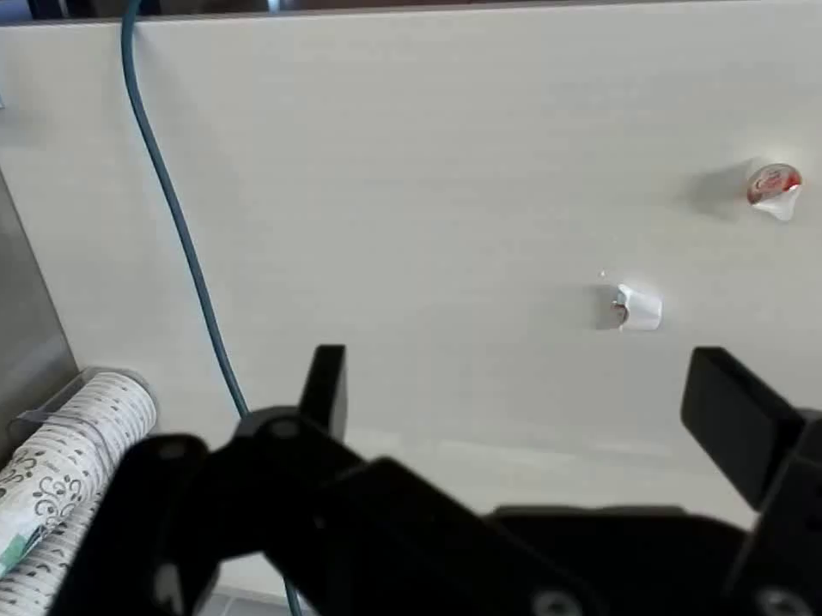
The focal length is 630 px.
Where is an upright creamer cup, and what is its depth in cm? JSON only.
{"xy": [775, 183], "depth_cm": 44.1}
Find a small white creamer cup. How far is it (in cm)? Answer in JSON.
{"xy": [642, 311], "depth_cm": 52.9}
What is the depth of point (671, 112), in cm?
46.3
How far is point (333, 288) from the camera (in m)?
0.616
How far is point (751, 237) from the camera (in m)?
0.495
